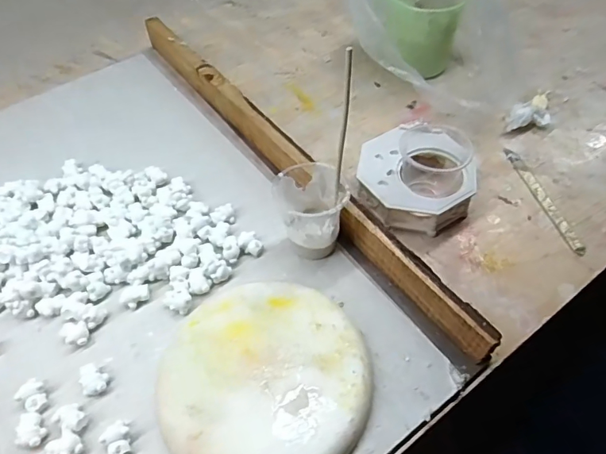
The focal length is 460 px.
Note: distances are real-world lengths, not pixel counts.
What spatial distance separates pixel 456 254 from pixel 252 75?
366mm

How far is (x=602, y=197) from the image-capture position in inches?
18.69

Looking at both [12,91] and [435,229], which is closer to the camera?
[435,229]

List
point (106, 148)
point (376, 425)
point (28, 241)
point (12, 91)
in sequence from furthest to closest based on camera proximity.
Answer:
point (12, 91), point (106, 148), point (28, 241), point (376, 425)

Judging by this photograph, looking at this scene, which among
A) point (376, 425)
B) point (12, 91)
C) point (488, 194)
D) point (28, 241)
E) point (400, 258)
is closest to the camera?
point (376, 425)

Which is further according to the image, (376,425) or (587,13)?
(587,13)

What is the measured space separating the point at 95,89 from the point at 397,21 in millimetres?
399

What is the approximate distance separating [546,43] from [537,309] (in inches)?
16.54

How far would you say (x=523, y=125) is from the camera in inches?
20.80

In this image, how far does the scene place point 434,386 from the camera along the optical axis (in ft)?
1.194

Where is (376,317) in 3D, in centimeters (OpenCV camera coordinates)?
(6.4, 7.9, 40.4)

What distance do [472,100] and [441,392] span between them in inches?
14.13

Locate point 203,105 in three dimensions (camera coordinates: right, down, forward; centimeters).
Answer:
(-12.4, -15.2, 57.9)

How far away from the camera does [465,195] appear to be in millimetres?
444

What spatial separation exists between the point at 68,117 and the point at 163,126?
0.127 meters

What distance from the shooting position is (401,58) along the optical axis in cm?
54.5

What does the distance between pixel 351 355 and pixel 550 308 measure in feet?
0.629

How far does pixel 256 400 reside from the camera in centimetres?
34.7

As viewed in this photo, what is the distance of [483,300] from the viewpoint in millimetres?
416

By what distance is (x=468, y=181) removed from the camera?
17.73 inches

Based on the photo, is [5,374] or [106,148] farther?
[106,148]

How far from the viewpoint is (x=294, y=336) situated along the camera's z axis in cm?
37.5

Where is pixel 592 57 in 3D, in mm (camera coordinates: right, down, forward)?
(382, -223, 608)
